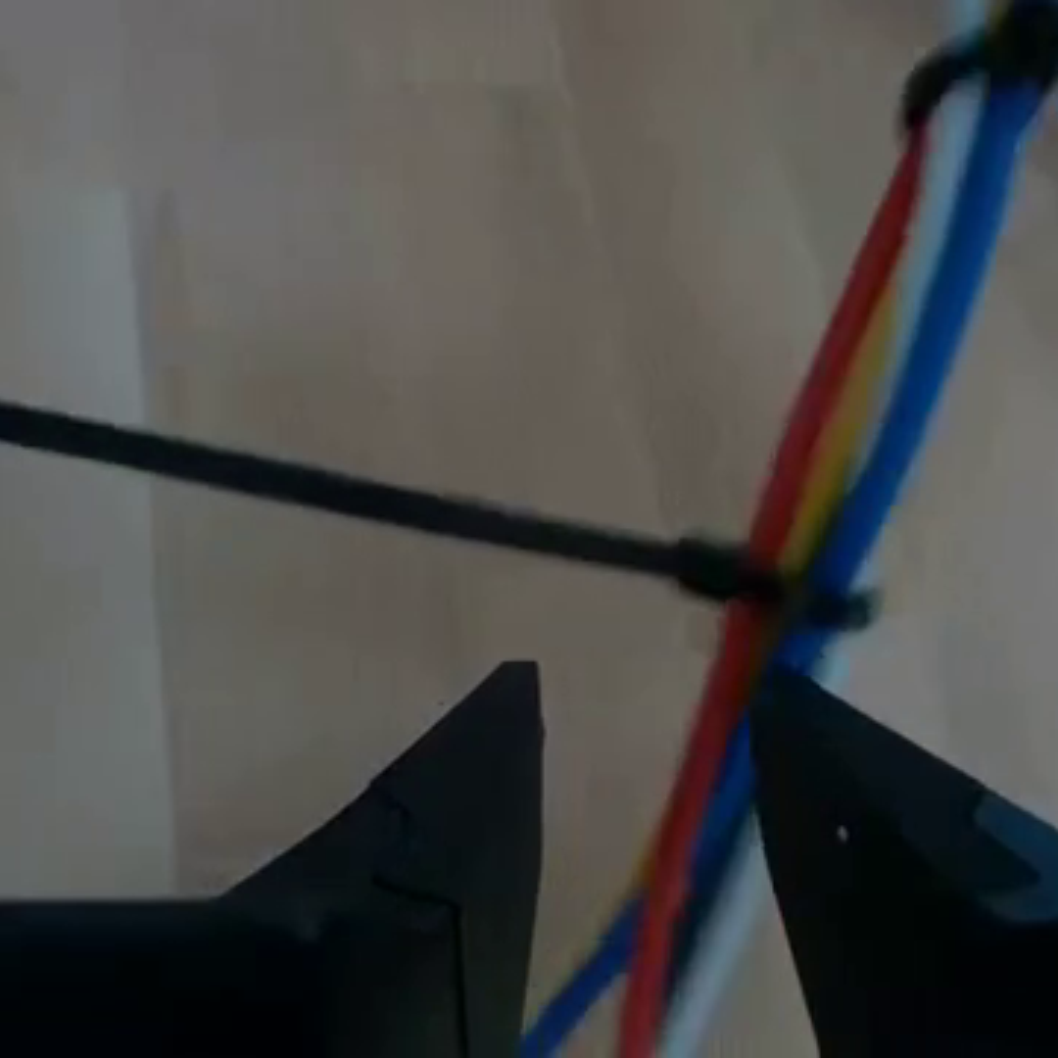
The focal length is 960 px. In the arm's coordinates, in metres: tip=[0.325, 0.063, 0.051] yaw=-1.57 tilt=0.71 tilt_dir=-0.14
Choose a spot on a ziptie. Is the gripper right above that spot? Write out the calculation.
Ziptie: at (127, 445)
Spot straight below the gripper: (563, 752)
Offset right in the picture ~ -0.076 m
Offset up in the picture ~ 0.047 m
Picture right, in the arm's axes = (cos(yaw), sin(yaw)) = (cos(-1.57), sin(-1.57)) = (0.001, -1.000)
Picture up, in the arm's axes = (-sin(yaw), cos(yaw)) = (1.000, 0.001)
Move = offset right * picture right + offset up * picture up = -0.076 * (0.001, -1.000) + 0.047 * (1.000, 0.001) = (0.047, 0.076) m
Target = tip + move = (0.325, 0.063) + (0.047, 0.076) = (0.372, 0.139) m
Distance to move = sqrt(0.047**2 + 0.076**2) = 0.089 m
Lined up (within 0.02 m)? 0.089 >= 0.02, so no
